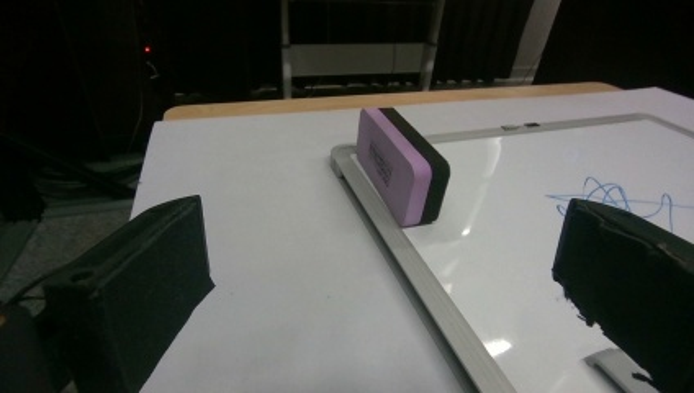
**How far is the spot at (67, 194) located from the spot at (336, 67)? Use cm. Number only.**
128.7

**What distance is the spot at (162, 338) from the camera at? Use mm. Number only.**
70

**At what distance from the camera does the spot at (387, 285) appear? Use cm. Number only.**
22.4

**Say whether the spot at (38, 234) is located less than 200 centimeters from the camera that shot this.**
yes

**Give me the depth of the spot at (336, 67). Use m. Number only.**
1.836

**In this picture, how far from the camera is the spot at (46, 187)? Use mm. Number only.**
1238

